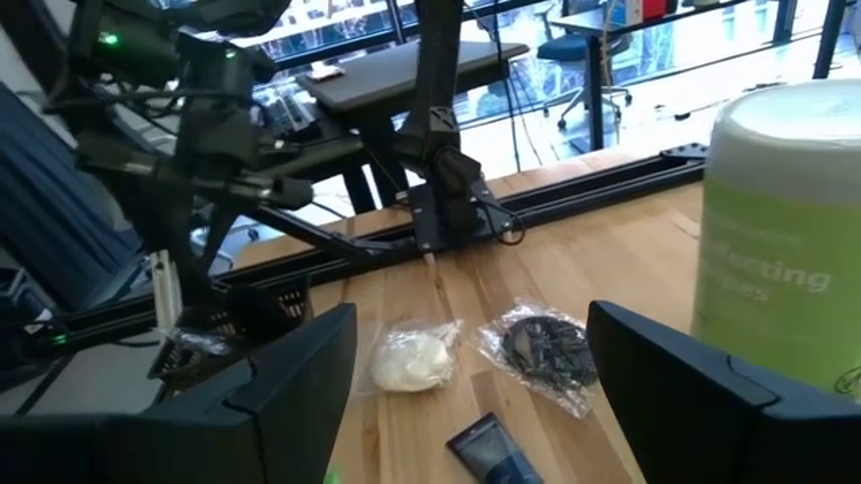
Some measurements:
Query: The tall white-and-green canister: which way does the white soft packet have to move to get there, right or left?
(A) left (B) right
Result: B
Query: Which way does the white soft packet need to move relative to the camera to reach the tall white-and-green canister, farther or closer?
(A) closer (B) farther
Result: A
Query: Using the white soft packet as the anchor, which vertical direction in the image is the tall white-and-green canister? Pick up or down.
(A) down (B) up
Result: B
